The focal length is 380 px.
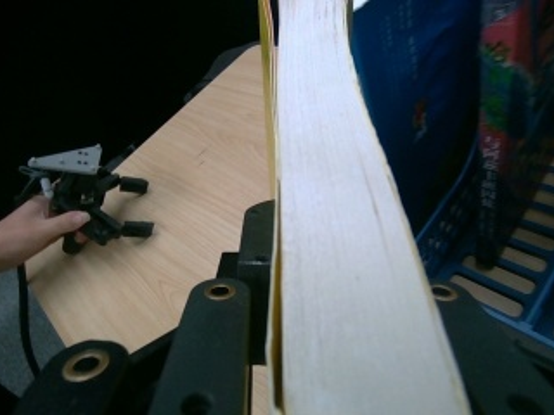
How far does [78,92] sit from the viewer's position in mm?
1400

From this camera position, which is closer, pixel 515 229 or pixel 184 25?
pixel 515 229

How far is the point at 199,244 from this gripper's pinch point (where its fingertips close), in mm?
383

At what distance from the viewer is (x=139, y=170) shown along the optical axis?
636mm

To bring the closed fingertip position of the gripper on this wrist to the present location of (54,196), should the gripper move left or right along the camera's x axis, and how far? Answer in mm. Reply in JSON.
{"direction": "left", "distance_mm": 286}

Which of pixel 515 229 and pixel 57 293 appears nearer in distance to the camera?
pixel 515 229

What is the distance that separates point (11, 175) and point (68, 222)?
1.129 m

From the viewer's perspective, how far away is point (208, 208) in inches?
20.27

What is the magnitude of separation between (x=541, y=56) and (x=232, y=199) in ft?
1.212

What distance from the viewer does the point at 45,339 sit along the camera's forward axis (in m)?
1.361

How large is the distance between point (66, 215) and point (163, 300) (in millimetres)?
166

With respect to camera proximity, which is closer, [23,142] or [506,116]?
[506,116]

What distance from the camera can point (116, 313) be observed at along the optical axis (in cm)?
45.5

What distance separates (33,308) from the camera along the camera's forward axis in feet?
4.857

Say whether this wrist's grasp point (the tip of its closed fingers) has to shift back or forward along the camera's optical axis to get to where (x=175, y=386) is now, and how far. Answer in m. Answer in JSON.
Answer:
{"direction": "back", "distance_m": 0.059}

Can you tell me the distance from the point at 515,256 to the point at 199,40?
1664 millimetres

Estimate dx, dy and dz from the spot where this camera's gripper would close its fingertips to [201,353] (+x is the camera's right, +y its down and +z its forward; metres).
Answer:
(-0.020, 0.017, -0.052)

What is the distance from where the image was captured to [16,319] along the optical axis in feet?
4.640

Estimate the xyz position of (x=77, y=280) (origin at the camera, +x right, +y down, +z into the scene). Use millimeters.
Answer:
(-278, 102, 518)

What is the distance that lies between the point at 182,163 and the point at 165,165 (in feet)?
0.112

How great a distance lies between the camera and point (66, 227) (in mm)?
468

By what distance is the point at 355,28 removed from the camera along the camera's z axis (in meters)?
0.203

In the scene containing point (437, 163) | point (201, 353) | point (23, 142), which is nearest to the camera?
point (201, 353)

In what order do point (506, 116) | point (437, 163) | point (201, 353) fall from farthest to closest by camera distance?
1. point (437, 163)
2. point (506, 116)
3. point (201, 353)

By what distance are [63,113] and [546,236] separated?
153.0cm

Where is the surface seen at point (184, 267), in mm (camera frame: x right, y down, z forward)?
(-115, 74, 464)

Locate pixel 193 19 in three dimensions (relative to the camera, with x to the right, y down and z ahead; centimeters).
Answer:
(-36.3, -81.1, 161.2)
